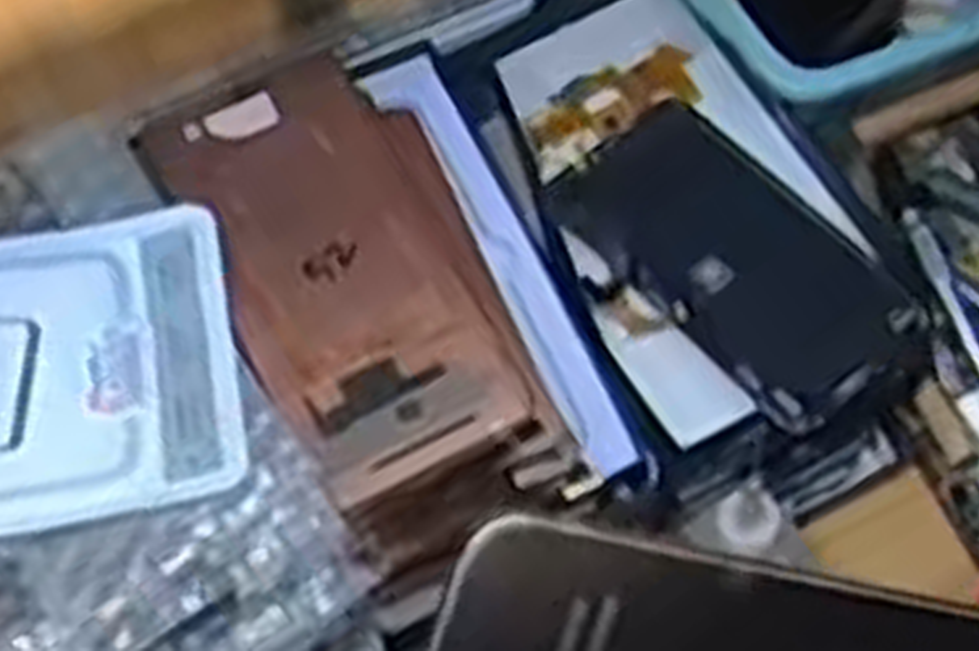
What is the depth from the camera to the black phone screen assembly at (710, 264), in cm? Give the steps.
Edge pixels: (610, 140), (882, 383)
Real span parallel to the image plane: about 12.7 cm
Apparent span = sqrt((882 - 610)^2 + (383 - 140)^2) = 365 px
Focal length: about 1740 px
Depth = focal length * real span / apparent span = 1740 * 12.7 / 365 = 60.5 cm
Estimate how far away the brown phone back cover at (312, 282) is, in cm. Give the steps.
Edge pixels: (238, 87), (452, 470)
Real span parallel to the image plane: about 13.9 cm
Apparent span = sqrt((452 - 238)^2 + (470 - 87)^2) = 439 px
Depth = focal length * real span / apparent span = 1740 * 13.9 / 439 = 55.1 cm
